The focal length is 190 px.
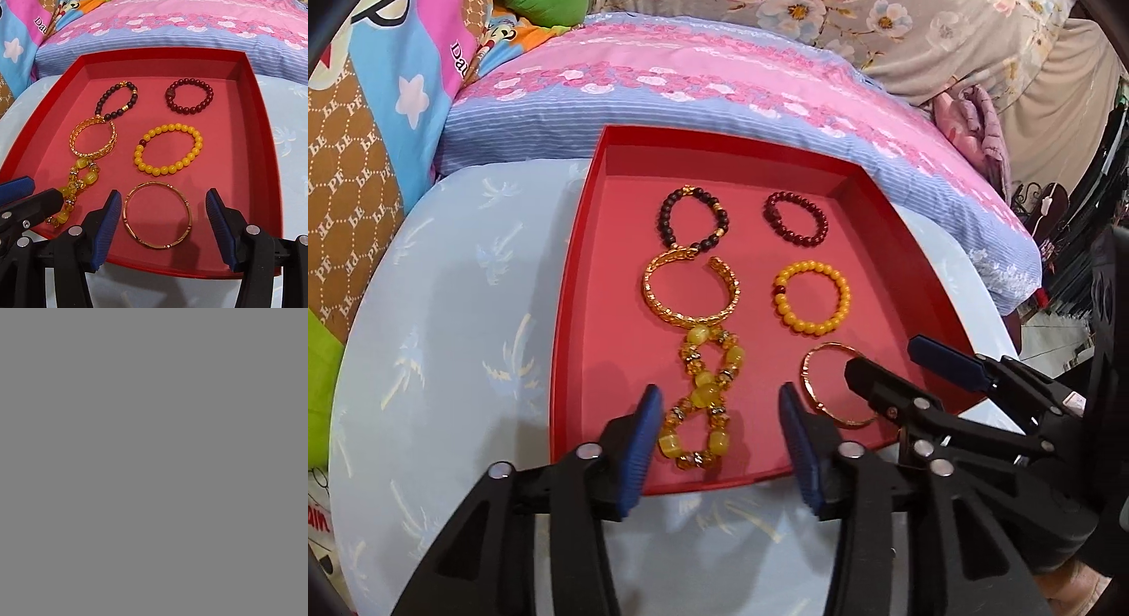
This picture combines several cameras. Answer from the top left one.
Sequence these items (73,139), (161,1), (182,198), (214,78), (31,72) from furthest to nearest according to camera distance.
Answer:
(161,1) > (31,72) > (214,78) > (73,139) > (182,198)

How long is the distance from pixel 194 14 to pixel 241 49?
179 millimetres

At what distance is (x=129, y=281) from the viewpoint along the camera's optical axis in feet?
0.40

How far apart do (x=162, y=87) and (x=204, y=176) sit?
13.7cm

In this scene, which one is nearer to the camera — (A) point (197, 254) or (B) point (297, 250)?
(B) point (297, 250)

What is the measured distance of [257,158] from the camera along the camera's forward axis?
0.15 metres

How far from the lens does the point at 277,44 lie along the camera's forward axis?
23.4cm

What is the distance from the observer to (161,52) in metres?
0.22

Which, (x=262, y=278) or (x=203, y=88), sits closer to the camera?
(x=262, y=278)

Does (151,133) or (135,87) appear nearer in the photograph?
(151,133)

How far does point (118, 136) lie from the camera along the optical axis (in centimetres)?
20.4

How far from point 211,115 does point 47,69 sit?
39.9 cm

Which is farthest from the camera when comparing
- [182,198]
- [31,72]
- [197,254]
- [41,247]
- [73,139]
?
[31,72]

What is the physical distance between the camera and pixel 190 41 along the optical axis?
0.867ft

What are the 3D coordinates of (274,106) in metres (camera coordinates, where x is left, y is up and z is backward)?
(-0.151, 0.060, -0.197)

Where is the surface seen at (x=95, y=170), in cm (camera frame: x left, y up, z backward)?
(5.8, -1.6, -17.9)

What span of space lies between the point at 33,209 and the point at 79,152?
111 millimetres

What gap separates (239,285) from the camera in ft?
0.35

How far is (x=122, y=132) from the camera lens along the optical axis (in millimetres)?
207

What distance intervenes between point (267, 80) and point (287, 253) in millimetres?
253

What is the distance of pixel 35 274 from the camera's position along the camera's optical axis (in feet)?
0.18

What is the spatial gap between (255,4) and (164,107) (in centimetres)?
59.2

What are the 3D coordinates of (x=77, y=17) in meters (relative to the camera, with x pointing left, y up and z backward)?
(0.258, 0.440, -0.459)
